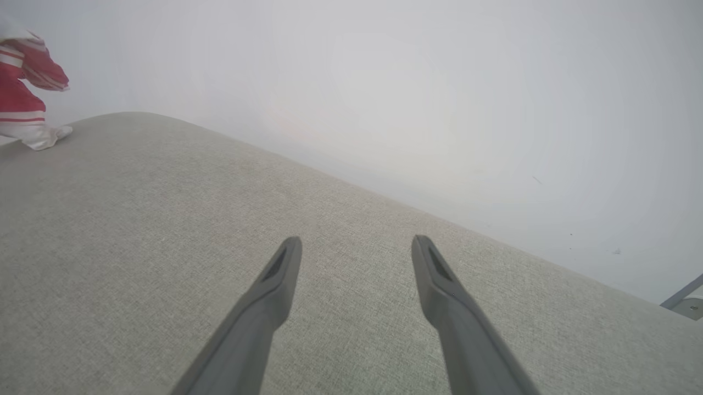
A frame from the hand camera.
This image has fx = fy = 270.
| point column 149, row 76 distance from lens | 62.2 cm. |
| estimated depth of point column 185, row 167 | 33.5 cm. |
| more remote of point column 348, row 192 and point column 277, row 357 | Point column 348, row 192. |
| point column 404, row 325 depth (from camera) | 20.0 cm. |
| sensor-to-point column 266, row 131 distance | 54.5 cm. |
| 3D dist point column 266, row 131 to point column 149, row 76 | 34.6 cm. |
